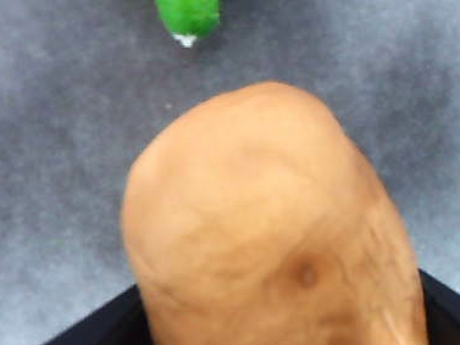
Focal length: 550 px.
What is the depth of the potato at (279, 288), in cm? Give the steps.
Actual size ≈ 5.1 cm
Endpoints: (150, 326), (411, 251)
Apparent size = √((411 - 150)² + (326 - 251)²) = 272 px
Distance = focal length × actual size / apparent size = 550 × 5.1 / 272 = 10.3 cm
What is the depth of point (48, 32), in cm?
13.7
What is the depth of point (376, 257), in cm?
10.1
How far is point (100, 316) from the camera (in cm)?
10.6
